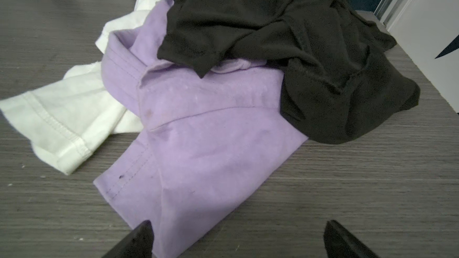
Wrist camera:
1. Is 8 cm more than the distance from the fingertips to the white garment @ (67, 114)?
No
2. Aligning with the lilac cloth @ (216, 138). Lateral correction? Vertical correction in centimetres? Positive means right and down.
-1.8, -1.7
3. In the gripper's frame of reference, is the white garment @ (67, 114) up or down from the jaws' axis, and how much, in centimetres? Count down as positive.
-3.3
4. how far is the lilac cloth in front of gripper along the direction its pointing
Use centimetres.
6.0
